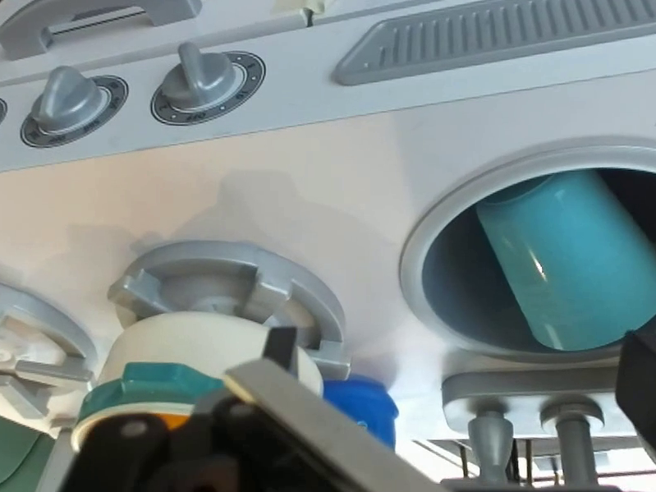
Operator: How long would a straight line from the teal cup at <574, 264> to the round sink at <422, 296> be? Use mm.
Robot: 76 mm
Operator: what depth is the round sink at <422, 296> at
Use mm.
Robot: 310 mm
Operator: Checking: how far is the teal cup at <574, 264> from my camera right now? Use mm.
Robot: 279 mm
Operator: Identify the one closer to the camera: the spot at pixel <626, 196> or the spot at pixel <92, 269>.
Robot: the spot at pixel <626, 196>
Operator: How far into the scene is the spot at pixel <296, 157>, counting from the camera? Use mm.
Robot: 251 mm
